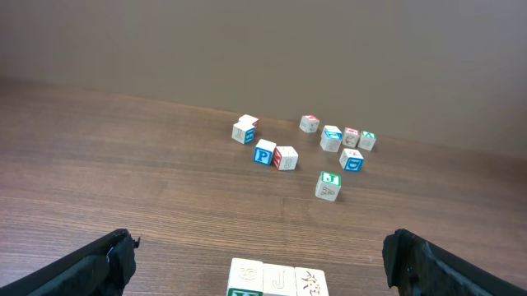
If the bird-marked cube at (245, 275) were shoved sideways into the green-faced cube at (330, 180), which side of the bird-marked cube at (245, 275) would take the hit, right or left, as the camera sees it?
Right
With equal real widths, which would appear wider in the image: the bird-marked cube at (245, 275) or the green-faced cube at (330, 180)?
The bird-marked cube
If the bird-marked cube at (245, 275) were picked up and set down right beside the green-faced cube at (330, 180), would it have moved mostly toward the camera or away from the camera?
Away from the camera
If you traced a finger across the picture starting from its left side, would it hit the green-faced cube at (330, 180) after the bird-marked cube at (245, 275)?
Yes
